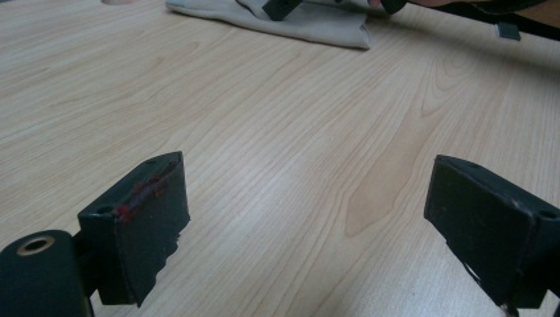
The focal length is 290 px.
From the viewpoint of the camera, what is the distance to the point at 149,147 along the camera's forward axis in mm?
188

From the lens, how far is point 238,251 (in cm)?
14.2

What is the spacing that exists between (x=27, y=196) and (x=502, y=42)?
0.450 metres

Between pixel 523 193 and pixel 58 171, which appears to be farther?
pixel 58 171

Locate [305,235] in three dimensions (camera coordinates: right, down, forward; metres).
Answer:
(0.013, 0.040, 0.149)

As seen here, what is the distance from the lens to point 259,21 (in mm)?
313

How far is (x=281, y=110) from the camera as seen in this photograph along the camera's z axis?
0.220 m

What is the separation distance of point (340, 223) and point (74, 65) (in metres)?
0.264

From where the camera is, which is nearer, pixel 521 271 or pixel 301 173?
pixel 521 271

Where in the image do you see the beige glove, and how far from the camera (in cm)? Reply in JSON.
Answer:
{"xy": [317, 23], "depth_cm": 32.0}

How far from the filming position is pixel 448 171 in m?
0.086

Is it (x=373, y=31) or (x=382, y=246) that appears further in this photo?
(x=373, y=31)

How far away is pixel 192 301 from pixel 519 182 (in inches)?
7.98

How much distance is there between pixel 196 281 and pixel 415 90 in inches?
8.90

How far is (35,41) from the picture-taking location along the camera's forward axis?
0.280 metres

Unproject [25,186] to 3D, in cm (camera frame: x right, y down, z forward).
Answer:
(-14.5, 1.6, 16.2)

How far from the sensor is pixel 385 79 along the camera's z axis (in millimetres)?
256

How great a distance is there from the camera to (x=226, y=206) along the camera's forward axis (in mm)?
159
